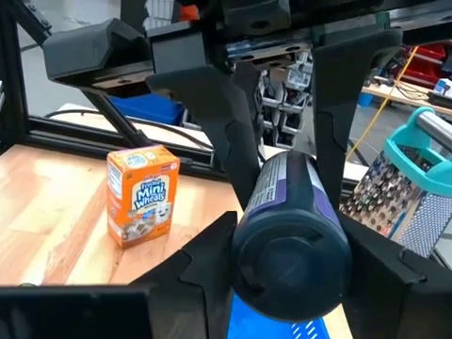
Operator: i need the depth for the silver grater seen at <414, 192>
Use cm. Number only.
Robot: 37.0
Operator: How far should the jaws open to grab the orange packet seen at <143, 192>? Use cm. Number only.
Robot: 8.2
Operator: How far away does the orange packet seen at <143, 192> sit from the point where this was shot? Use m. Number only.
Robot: 0.361
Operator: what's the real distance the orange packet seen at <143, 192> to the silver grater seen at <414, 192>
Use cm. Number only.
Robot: 32.9
